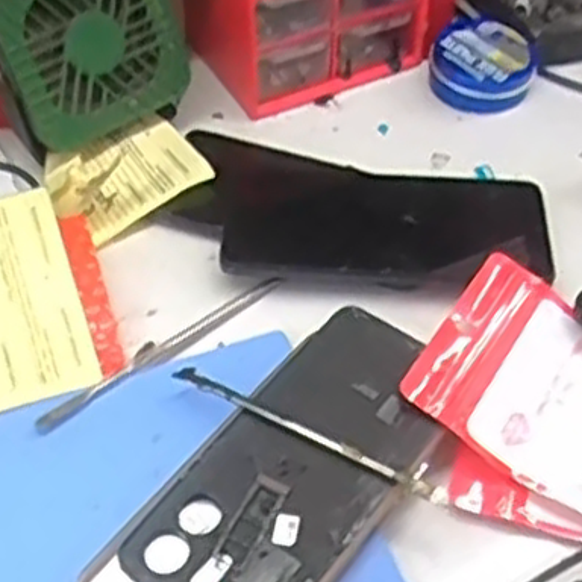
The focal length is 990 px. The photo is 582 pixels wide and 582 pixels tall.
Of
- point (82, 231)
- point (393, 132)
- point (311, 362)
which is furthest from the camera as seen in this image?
point (393, 132)

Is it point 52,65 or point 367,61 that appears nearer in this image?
point 52,65

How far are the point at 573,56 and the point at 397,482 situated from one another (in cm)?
34.4

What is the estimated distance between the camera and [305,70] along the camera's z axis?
626 mm

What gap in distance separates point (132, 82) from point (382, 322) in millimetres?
209

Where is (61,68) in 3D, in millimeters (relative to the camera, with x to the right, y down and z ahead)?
(-125, -121, 534)

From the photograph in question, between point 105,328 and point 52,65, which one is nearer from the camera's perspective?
point 105,328

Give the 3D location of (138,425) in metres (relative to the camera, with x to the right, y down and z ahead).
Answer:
(-0.069, 0.061, 0.446)

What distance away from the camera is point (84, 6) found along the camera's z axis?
1.733 ft

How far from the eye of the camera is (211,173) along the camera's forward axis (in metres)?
0.55

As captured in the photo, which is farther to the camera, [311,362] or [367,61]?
[367,61]

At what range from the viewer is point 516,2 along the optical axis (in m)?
0.66

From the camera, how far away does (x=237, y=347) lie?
48.5cm

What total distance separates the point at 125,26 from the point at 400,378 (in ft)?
0.84

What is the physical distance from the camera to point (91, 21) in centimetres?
53.3

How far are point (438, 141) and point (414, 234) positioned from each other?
0.10 m

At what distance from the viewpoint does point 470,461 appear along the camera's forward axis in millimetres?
430

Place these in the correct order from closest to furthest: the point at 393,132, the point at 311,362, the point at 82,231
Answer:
the point at 311,362 → the point at 82,231 → the point at 393,132

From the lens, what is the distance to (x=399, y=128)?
0.60 m

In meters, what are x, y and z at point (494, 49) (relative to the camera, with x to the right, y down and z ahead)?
(0.127, -0.151, 0.615)

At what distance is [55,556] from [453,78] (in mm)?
369

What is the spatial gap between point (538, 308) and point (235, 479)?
0.18 meters

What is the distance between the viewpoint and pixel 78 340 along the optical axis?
1.544ft
